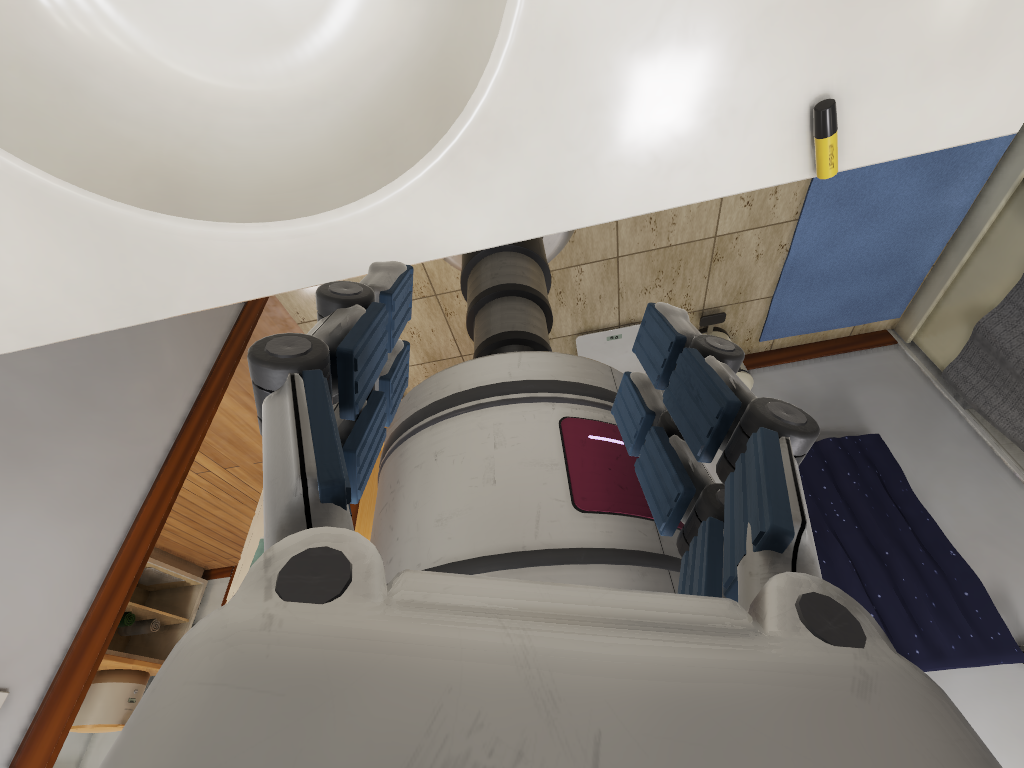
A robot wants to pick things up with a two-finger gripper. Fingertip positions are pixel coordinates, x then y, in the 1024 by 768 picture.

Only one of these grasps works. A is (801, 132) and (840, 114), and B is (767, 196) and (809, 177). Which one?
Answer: A

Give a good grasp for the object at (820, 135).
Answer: [[797, 149], [844, 127]]

